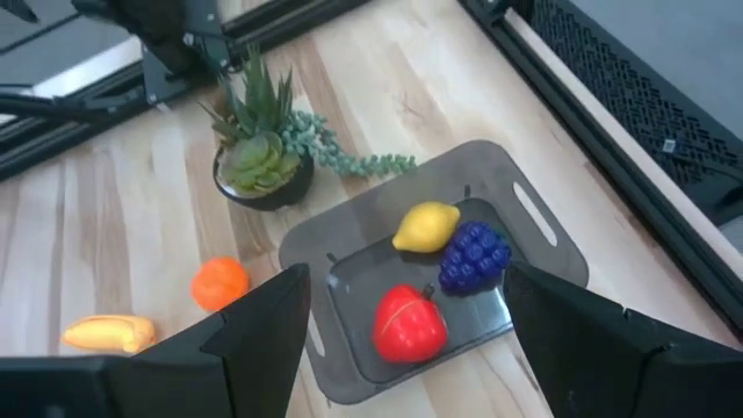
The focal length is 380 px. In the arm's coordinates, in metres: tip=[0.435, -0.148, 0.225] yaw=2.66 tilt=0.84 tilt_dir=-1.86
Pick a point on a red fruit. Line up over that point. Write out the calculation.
Red fruit: at (409, 324)
Going straight down, the gripper lands at: (442, 350)
Gap right in the image ≈ -0.023 m
Gap up in the image ≈ 0.017 m
Image right, in the arm's axes = (cos(yaw), sin(yaw)) = (cos(2.66), sin(2.66)) = (-0.886, 0.463)
Image up, in the arm's axes = (-sin(yaw), cos(yaw)) = (-0.463, -0.886)
Move = gap right × image right + gap up × image up = -0.023 × (-0.886, 0.463) + 0.017 × (-0.463, -0.886) = (0.013, -0.026) m
New position = tip + move = (0.435, -0.148) + (0.013, -0.026) = (0.448, -0.174) m
Length of the move = √(0.013² + (-0.026)²) = 0.029 m
Already lined up (within 0.02 m)? 0.029 ≥ 0.02, so no
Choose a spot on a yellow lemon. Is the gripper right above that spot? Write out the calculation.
Yellow lemon: at (430, 221)
Going straight down, the gripper lands at: (442, 350)
Gap right in the image ≈ -0.002 m
Gap up in the image ≈ 0.104 m
Image right, in the arm's axes = (cos(yaw), sin(yaw)) = (cos(2.66), sin(2.66)) = (-0.886, 0.463)
Image up, in the arm's axes = (-sin(yaw), cos(yaw)) = (-0.463, -0.886)
Move = gap right × image right + gap up × image up = -0.002 × (-0.886, 0.463) + 0.104 × (-0.463, -0.886) = (-0.046, -0.093) m
New position = tip + move = (0.435, -0.148) + (-0.046, -0.093) = (0.389, -0.241) m
Length of the move = √((-0.046)² + (-0.093)²) = 0.104 m
Lined up (within 0.02 m)? 0.104 ≥ 0.02, so no
